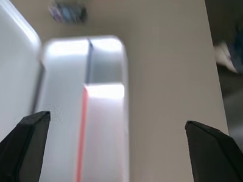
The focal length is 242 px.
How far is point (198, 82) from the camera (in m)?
0.230
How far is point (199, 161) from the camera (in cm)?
10.3
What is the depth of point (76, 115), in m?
0.224
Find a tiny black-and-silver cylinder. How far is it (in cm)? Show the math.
Position in the image: (67, 11)
Endpoints: (49, 11), (87, 14)
Size in pixels = √((87 - 49)² + (14 - 11)²) = 38 px
Physical size ≈ 4.8 cm
Distance = focal length · physical size / size in pixels = 242 · 4.8 / 38 = 30.6 cm
